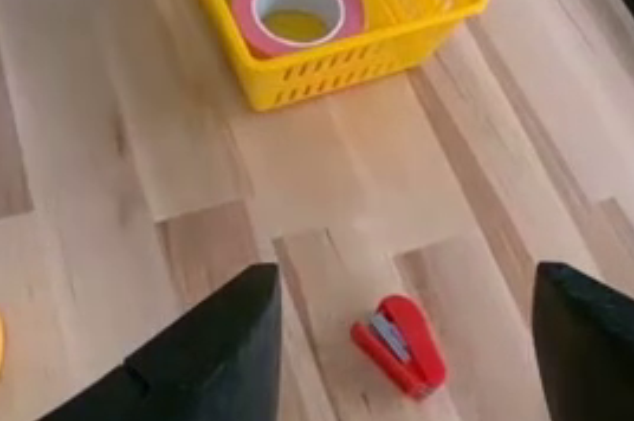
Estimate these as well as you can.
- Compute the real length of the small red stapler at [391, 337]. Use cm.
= 3.6
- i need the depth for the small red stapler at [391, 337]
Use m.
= 0.297
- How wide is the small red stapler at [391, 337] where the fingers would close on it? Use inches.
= 0.9
